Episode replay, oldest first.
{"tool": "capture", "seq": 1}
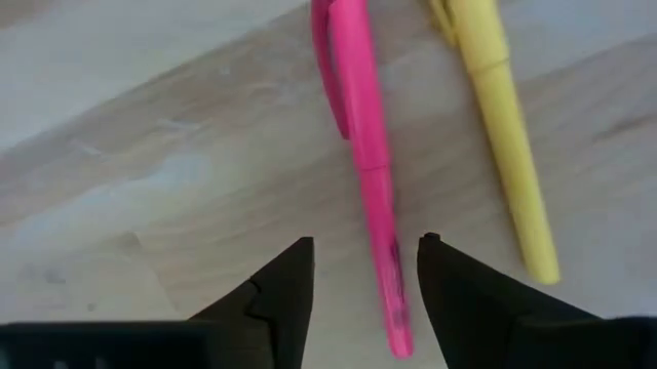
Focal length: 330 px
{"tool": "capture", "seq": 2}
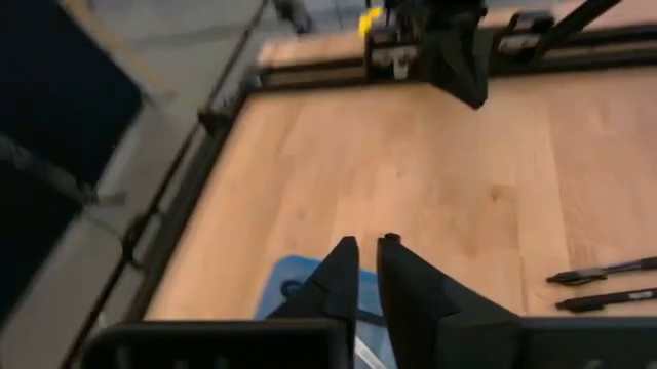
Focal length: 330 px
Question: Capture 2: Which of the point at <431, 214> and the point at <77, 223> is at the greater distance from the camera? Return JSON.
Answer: {"estimate": "point at <77, 223>"}

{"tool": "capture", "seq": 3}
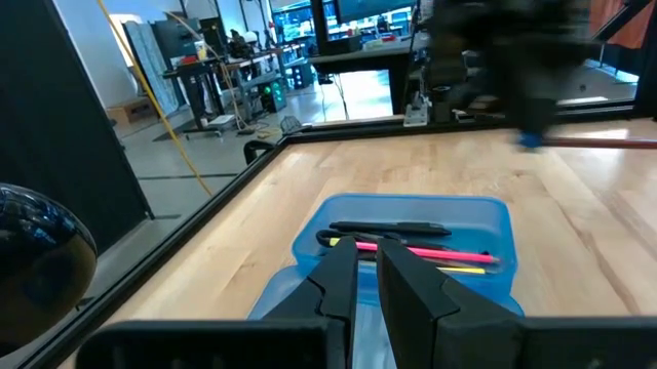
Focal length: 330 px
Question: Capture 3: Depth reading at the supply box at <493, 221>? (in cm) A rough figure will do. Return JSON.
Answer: {"estimate_cm": 38}

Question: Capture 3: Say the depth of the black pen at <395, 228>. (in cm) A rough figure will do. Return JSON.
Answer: {"estimate_cm": 41}

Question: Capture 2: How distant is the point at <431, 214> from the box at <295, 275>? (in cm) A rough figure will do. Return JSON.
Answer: {"estimate_cm": 20}

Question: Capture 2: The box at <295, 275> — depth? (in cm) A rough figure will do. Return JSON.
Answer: {"estimate_cm": 42}

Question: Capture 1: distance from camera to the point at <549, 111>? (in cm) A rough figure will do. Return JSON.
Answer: {"estimate_cm": 11}

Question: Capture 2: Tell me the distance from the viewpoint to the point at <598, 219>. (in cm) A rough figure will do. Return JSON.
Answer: {"estimate_cm": 39}

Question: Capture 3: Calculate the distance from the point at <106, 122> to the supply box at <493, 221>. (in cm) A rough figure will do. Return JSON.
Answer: {"estimate_cm": 250}

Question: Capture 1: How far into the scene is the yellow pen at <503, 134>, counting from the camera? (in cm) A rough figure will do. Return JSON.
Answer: {"estimate_cm": 11}

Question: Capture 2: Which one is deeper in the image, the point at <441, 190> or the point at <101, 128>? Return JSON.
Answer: {"estimate": "point at <101, 128>"}

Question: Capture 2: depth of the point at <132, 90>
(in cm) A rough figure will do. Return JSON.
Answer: {"estimate_cm": 232}

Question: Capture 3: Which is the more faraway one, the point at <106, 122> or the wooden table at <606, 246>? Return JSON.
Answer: {"estimate": "point at <106, 122>"}

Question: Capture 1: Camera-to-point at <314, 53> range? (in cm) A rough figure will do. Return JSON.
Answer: {"estimate_cm": 11}

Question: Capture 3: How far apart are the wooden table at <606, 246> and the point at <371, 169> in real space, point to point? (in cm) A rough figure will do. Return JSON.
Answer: {"estimate_cm": 36}

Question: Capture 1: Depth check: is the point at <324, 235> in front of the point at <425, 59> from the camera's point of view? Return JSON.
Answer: {"estimate": false}

